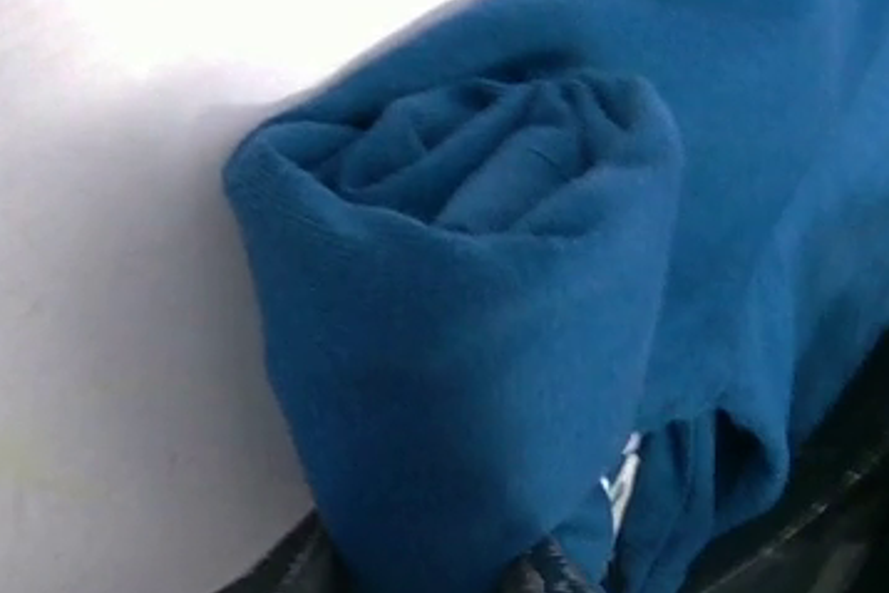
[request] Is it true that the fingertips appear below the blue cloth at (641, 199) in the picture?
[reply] Yes.
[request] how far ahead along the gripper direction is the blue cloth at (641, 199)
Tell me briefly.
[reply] 0.025 m.
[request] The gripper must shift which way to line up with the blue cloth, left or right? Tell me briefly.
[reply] From what I can see, right.
